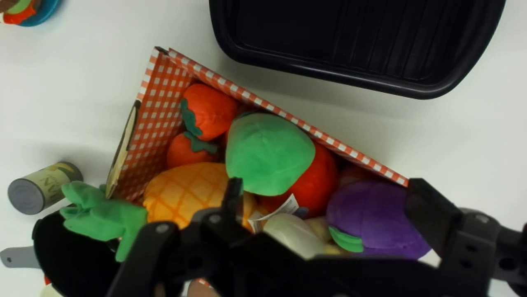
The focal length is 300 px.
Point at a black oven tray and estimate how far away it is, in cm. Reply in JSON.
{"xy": [321, 74], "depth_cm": 29.2}
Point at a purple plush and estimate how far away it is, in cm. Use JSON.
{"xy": [371, 214], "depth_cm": 23.0}
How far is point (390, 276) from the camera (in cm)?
8.8
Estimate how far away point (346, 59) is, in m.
0.307
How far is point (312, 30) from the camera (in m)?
0.304
